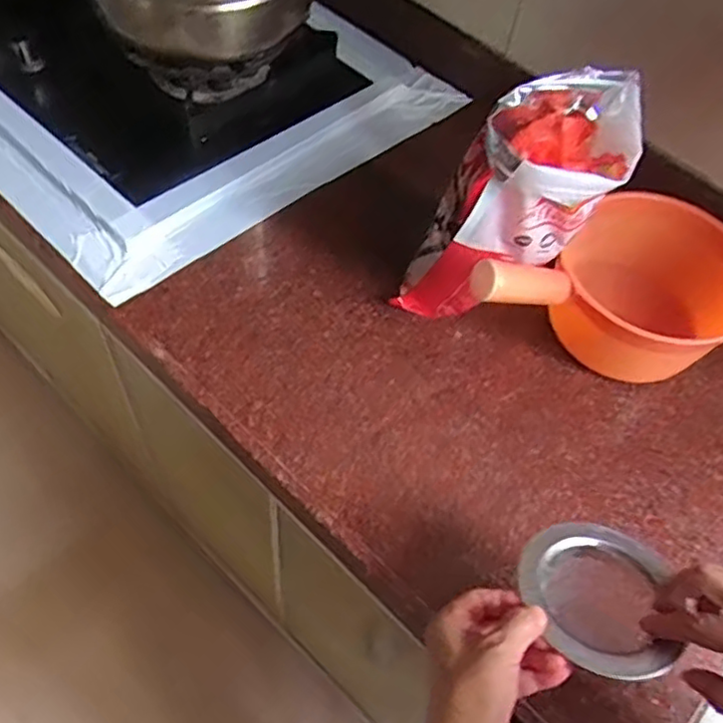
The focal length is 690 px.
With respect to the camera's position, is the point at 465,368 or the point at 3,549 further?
the point at 3,549

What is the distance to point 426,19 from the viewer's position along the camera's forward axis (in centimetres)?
86.4

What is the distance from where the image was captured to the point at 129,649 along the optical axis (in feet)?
3.841

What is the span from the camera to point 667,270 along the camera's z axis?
698mm

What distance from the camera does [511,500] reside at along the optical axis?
597 mm

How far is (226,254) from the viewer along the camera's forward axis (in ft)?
2.384

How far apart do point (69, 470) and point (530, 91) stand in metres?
1.106

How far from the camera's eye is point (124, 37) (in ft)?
2.347

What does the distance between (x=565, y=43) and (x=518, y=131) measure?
0.334 m

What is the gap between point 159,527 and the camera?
4.101ft

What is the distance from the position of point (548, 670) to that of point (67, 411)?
3.814 ft

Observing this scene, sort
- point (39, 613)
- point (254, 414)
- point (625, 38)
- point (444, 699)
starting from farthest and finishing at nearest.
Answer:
point (39, 613) → point (625, 38) → point (254, 414) → point (444, 699)

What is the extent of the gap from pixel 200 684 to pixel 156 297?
77.8 centimetres

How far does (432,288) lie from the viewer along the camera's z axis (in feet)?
2.238

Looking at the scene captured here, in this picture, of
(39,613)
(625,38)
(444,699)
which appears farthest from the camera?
(39,613)

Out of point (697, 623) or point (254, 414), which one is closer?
point (697, 623)

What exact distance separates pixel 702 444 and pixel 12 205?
2.398ft

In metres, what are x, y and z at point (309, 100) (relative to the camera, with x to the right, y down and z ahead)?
(-0.066, -0.332, 0.875)

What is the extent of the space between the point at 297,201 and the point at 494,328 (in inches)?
10.25

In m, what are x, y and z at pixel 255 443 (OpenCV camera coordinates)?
(-0.093, 0.072, 0.605)

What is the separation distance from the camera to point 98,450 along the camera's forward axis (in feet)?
4.288

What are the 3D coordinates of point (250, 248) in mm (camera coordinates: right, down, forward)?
(-119, -121, 737)

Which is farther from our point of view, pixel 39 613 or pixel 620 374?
pixel 39 613
